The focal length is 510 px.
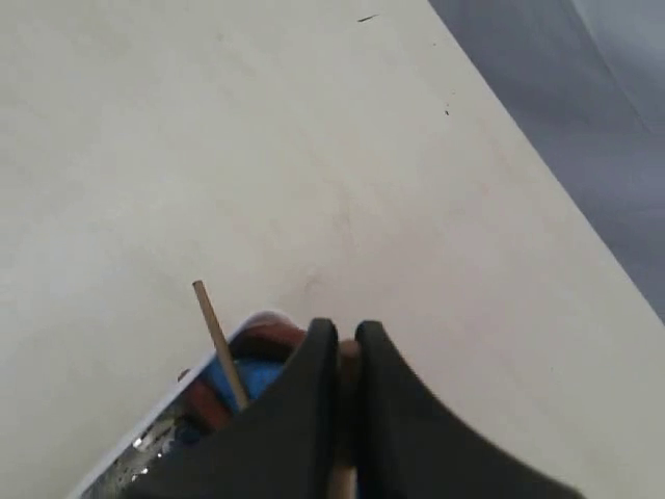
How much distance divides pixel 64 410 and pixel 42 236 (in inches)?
4.26

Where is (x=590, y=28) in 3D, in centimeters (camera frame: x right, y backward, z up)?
(32.0, -63.7, 24.8)

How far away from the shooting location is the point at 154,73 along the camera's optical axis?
14.71 inches

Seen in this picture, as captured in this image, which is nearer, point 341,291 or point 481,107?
point 341,291

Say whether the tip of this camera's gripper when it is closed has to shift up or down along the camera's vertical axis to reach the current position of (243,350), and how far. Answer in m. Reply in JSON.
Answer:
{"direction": "down", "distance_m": 0.032}

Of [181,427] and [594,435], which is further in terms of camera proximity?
[594,435]

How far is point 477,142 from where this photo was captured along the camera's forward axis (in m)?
0.48

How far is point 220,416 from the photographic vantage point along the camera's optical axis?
290mm

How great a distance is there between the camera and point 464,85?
19.26 inches

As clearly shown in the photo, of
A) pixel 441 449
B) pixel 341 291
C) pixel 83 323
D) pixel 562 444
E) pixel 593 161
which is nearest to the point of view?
pixel 441 449

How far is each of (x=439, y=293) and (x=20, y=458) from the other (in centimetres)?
31.7

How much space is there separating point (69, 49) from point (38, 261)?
5.75 inches

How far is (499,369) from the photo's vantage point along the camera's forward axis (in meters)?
0.45

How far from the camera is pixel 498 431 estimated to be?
1.441ft

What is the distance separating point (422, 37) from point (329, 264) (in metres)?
0.23

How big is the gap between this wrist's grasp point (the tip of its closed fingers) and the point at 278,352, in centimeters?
15.4

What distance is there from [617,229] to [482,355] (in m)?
0.51

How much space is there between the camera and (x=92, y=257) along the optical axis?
1.104 feet

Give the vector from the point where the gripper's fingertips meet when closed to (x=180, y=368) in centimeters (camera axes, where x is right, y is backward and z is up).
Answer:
(-10.3, -22.6, -6.0)

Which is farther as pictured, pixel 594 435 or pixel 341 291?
pixel 594 435

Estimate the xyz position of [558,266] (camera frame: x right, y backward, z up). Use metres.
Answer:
(0.219, -0.497, -0.036)

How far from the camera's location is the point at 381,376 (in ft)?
0.30

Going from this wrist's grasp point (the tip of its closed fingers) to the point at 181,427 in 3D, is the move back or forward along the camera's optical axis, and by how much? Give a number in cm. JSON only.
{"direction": "forward", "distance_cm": 16.9}

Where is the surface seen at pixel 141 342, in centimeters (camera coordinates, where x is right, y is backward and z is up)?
(-12.5, -33.9, -7.4)

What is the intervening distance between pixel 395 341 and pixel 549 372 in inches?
6.39

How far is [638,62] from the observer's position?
2.087 feet

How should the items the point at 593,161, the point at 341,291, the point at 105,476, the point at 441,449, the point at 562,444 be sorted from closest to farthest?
the point at 441,449 < the point at 105,476 < the point at 341,291 < the point at 562,444 < the point at 593,161
